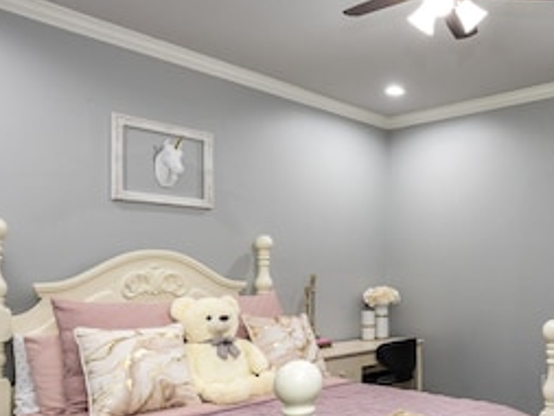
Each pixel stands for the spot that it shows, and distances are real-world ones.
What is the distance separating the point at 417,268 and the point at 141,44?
255 centimetres

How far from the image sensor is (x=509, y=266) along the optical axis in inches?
168

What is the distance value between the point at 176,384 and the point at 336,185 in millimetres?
2368

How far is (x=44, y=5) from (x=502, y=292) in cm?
330

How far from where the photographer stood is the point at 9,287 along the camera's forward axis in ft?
11.3

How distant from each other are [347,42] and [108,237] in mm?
1773

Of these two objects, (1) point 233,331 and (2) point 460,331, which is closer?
(1) point 233,331

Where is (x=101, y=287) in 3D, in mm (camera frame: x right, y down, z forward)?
(-894, 456, 3586)

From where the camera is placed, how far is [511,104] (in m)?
4.39

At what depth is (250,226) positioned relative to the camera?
436 cm

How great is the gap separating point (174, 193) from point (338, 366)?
1.56 meters

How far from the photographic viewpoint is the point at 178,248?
404 centimetres

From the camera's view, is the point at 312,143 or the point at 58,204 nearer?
the point at 58,204

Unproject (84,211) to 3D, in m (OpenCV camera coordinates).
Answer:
(-0.99, 0.05, 3.71)

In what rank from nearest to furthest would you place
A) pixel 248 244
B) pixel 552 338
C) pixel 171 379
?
pixel 552 338, pixel 171 379, pixel 248 244

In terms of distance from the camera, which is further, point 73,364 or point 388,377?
point 388,377

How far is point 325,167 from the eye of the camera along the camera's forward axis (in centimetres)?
483

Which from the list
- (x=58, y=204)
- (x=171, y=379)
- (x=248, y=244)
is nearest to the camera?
(x=171, y=379)

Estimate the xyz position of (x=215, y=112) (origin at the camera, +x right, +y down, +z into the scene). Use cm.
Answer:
(-34, -60, 428)

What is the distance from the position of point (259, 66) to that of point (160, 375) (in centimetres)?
221

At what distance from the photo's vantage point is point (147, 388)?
2.90 meters

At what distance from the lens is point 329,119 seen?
16.1 ft

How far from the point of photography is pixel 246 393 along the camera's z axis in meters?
3.09
